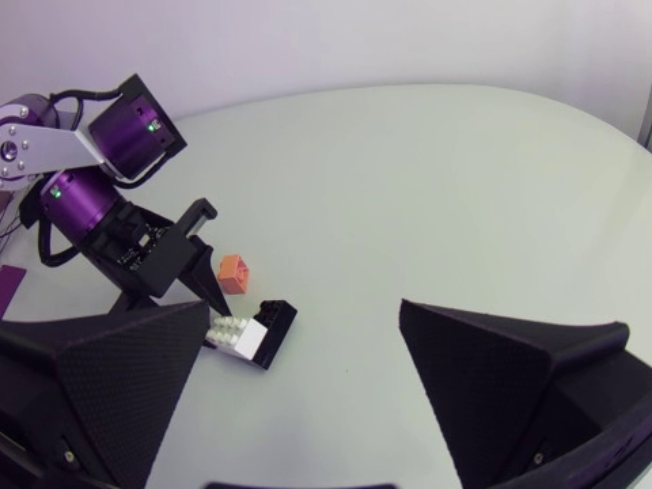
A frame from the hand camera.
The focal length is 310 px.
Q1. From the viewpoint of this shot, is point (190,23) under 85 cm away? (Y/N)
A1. Y

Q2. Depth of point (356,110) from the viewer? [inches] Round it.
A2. 22 in

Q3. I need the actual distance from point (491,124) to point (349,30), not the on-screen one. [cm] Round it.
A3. 35 cm

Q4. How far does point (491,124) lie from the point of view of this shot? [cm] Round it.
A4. 45 cm

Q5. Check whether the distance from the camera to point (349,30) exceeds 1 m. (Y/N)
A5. N

